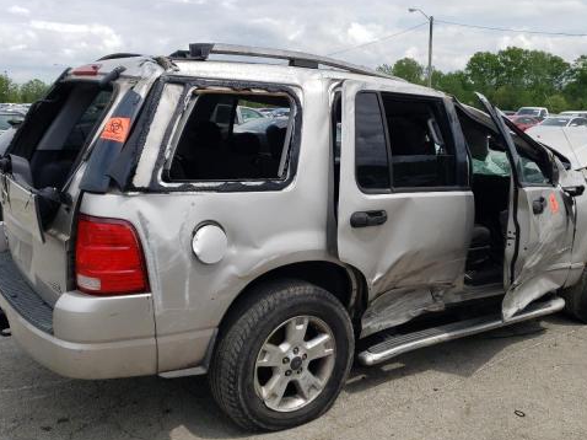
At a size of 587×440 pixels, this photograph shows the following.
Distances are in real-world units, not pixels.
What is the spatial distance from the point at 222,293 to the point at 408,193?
4.17 feet

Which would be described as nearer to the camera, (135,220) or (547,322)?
(135,220)

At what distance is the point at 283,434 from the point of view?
10.7 feet

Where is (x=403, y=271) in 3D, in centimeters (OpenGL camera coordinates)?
(64, -30, -364)

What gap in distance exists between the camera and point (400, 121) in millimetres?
3749

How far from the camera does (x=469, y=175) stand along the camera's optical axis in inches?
154

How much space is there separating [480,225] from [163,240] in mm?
2845

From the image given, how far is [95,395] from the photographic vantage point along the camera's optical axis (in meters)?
3.67

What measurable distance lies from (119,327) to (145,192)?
1.99 feet

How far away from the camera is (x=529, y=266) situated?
4069mm

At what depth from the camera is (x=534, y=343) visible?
4.55m

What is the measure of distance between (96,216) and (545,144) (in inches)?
141

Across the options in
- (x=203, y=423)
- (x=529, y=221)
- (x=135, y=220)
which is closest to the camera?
(x=135, y=220)

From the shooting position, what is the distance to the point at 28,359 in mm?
4171

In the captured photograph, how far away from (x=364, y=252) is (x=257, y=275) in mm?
659

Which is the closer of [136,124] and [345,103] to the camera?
[136,124]

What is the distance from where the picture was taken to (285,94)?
323 cm

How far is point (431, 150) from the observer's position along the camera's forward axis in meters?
3.83

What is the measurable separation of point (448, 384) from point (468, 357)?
49 cm

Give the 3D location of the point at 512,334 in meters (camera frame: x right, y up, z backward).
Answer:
(1.68, -0.88, -4.73)

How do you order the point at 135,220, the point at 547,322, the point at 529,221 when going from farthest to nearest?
the point at 547,322, the point at 529,221, the point at 135,220

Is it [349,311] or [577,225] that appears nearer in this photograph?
[349,311]

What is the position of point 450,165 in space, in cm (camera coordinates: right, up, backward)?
(96, 33, -383)
